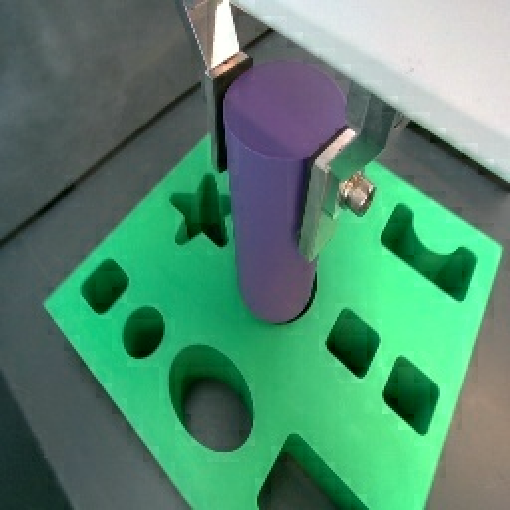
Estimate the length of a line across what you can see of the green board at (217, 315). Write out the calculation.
Real size ≈ 25.3 cm
Opposite edges: (71, 273), (461, 387)
Size in the image = √((461 − 71)² + (387 − 273)²) = 406 px
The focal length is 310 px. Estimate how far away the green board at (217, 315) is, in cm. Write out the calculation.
Distance from the camera = focal length × real size / size in the image = 310 × 25.3 / 406 = 19.3 cm
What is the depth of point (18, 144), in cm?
28.1
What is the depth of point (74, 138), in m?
0.306
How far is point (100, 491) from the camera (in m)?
0.200
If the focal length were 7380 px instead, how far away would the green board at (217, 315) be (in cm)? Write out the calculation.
Distance from the camera = focal length × real size / size in the image = 7380 × 25.3 / 406 = 459.9 cm
